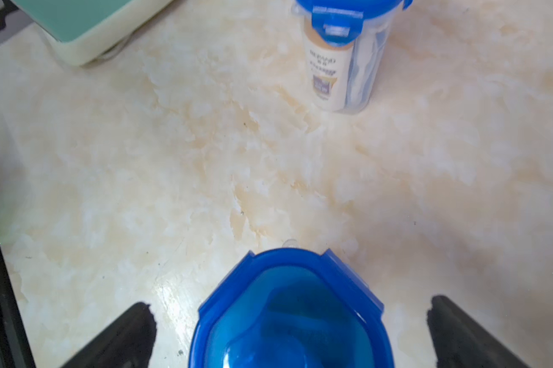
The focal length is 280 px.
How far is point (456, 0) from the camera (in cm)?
34.7
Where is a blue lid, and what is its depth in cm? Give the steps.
Location: (291, 350)
Edge pixels: (194, 332), (385, 332)
Apparent size = 385 - 194 = 191 px
Physical size: about 8.3 cm
Depth = focal length * physical size / apparent size = 280 * 8.3 / 191 = 12.2 cm
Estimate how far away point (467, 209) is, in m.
0.27
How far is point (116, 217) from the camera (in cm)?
30.5
